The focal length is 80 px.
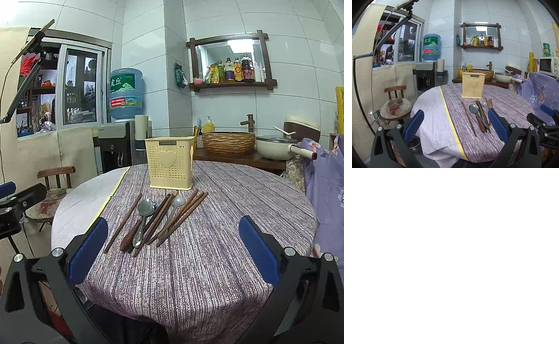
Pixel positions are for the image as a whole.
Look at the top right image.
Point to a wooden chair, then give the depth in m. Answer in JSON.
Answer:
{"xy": [395, 103], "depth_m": 0.556}

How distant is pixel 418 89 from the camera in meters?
1.089

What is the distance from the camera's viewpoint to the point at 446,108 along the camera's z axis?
0.370 meters

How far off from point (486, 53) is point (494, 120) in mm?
1436

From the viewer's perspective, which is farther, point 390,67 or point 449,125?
point 390,67

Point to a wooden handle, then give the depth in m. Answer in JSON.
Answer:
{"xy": [480, 125], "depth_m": 0.245}

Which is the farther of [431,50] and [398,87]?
[431,50]

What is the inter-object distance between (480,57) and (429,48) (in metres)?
0.889

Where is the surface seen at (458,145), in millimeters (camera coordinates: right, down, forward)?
(8, 159, 170)

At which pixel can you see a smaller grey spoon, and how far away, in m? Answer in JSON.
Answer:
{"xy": [484, 104], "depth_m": 0.390}

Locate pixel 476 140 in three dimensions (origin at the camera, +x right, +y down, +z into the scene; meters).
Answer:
(0.062, 0.158, 0.187)

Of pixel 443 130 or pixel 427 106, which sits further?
pixel 427 106

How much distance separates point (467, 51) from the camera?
137.3cm

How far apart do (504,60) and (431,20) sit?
1520 mm

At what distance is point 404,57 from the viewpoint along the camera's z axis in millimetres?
886

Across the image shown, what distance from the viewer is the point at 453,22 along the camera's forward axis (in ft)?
3.062

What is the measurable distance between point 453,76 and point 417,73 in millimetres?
527

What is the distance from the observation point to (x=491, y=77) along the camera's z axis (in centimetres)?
104.5

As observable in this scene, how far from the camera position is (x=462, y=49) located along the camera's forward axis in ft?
4.569

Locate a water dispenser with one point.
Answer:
(428, 72)

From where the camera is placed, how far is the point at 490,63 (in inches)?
47.67

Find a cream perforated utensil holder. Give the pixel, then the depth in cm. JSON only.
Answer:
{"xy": [473, 85], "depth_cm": 46.7}
